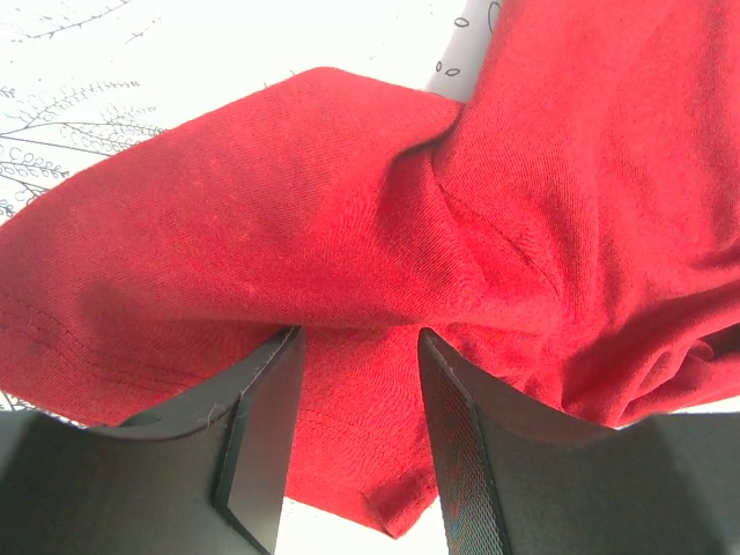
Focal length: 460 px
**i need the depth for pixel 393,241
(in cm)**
13.5 cm

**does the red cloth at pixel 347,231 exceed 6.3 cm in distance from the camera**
yes

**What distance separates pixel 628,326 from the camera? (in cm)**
18.8 cm

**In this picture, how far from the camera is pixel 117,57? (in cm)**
9.9 cm

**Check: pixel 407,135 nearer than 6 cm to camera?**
no

